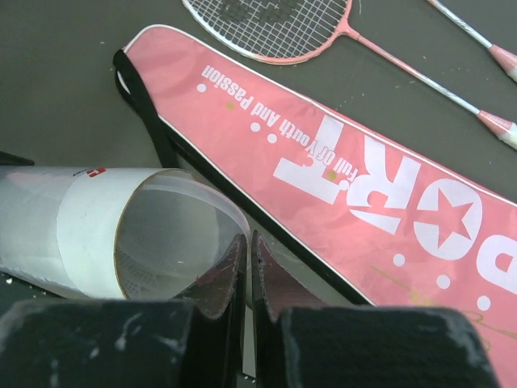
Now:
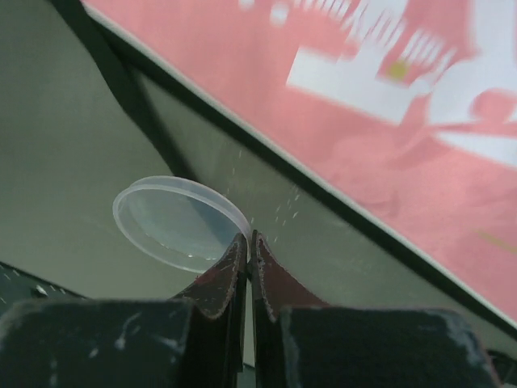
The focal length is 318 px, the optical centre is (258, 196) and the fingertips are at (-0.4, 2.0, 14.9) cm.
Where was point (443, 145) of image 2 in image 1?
[354, 218]
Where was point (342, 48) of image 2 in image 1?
[304, 161]
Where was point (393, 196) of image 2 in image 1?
[329, 244]
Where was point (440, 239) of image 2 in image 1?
[354, 271]
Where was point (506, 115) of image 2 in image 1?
[382, 204]
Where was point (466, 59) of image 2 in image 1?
[363, 175]
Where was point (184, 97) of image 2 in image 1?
[210, 175]
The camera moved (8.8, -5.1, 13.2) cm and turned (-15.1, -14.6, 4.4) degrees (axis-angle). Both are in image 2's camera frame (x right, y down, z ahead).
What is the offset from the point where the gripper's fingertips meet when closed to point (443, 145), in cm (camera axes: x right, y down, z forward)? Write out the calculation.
Same point in image 1: (354, 218)
Lens distortion: small
With the camera's turn undone = (354, 218) rotated by (15.1, 14.6, -4.4) degrees = (454, 118)
Parallax in y = 118 - 145 = -27 px
Pixels from centre = 118 - 196 = -78 px
Depth = (focal length × move down - pixels from centre × move ahead) / parallax = (318 × (-5.1) - (-78) × 13.2) / (-27) = (-1621.8 - (-1029.6)) / (-27) = -592.2 / (-27) = 21.9 cm
Right of the camera ≈ 12.9 cm
Down from the camera ≈ -3.5 cm
From the fingertips = (right, down, depth) - fingertips = (12.9, -3.5, 21.9) - (-0.4, 2.0, 14.9) = (13.3, -5.5, 7.0) cm
Would closing now pinch that exact spot? no
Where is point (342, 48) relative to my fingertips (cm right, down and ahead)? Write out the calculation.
Same point in image 1: (304, 161)
Lens distortion: small
With the camera's turn undone = (304, 161) rotated by (15.1, 14.6, -4.4) degrees = (392, 57)
Parallax in x = 392 - 342 = 50 px
Pixels from centre = 392 - 258 = 134 px
Depth = (focal length × move right - pixels from centre × move ahead) / parallax = (318 × 8.8 - 134 × 13.2) / 50 = (2798.4 - 1768.8) / 50 = 1029.6 / 50 = 20.6 cm
Right of the camera = (x - centre x) × depth / focal length = (342 - 258) × 20.6 / 318 = 5.4 cm
Down from the camera = (y - centre y) × depth / focal length = (48 - 196) × 20.6 / 318 = -9.6 cm
From the fingertips = (right, down, depth) - fingertips = (5.4, -9.6, 20.6) - (-0.4, 2.0, 14.9) = (5.8, -11.6, 5.7) cm
Would closing now pinch that exact spot? no
